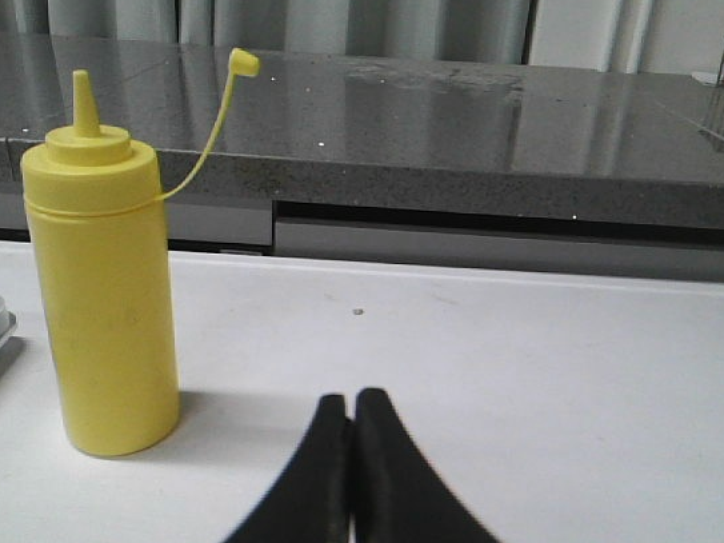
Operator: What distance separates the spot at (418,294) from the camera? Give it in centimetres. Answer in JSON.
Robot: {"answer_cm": 55}
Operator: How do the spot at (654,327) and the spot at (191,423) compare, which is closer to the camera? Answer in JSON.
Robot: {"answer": "spot at (191,423)"}
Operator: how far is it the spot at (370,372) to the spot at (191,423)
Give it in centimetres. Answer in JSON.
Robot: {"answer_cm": 12}
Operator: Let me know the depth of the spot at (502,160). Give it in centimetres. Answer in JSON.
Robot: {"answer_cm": 58}
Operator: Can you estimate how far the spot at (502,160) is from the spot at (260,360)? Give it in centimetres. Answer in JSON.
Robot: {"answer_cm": 28}
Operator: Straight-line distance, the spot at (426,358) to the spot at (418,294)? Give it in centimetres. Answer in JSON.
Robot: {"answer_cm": 9}
